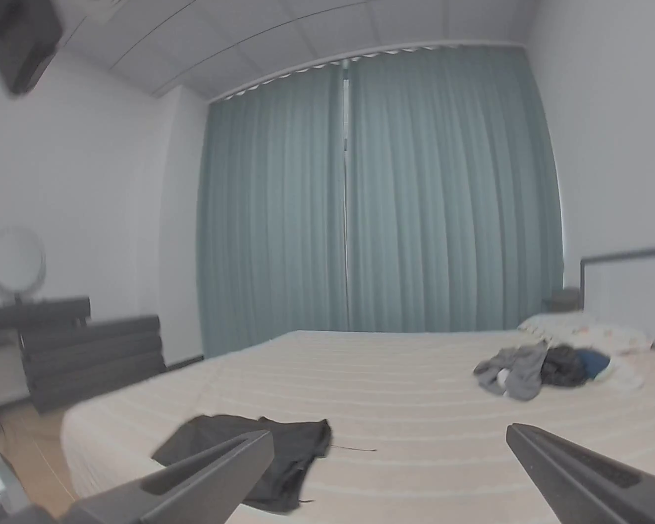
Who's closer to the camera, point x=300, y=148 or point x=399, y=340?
Pretty sure it's point x=399, y=340.
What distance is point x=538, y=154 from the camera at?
The depth is 1.53 m.
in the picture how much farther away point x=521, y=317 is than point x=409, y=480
Depth difference is 1.22 m.
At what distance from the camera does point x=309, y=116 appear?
Depth: 2.29 m.
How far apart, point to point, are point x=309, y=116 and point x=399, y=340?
That's roughly 2.09 m.
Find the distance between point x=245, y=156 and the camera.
The camera is 2.52 m from point x=245, y=156.
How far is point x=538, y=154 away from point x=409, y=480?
I get 2.28 m.
